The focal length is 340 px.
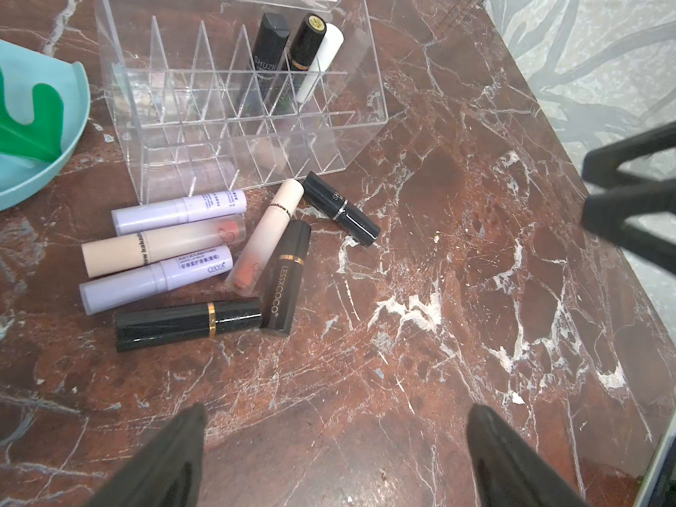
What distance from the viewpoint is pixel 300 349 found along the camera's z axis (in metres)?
0.24

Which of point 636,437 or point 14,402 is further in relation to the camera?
point 636,437

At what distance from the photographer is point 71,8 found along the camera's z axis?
0.23m

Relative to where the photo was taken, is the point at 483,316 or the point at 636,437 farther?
the point at 636,437

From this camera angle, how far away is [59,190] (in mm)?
197

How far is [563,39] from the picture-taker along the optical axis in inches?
23.95

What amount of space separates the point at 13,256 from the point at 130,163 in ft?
0.25

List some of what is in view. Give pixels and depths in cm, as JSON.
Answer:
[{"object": "table", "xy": [427, 350], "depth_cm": 29.7}]

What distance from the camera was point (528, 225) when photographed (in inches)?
17.47

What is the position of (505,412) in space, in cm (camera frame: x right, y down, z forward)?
(15.3, 13.5, 31.8)

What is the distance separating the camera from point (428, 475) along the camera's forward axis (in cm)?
26.0

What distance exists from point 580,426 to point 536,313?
111mm

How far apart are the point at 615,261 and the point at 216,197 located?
609 millimetres

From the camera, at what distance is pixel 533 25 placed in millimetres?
637

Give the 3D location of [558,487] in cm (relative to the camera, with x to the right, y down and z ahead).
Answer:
(4.2, 4.2, 6.8)

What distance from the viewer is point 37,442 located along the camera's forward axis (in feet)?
0.54

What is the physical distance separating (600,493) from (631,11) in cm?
65.5

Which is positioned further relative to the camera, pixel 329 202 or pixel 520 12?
pixel 520 12
